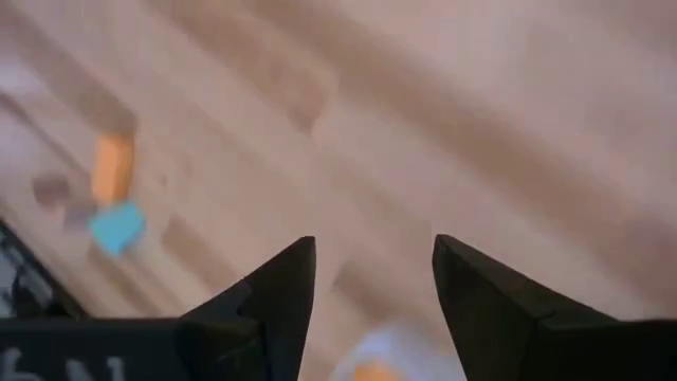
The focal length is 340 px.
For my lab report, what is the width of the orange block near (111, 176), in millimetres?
37 millimetres
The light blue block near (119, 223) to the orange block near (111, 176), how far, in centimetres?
approx 4.6 centimetres
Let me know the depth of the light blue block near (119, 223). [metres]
Roughly 0.323 metres from the viewpoint.
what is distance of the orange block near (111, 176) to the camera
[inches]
Close to 12.5 inches.
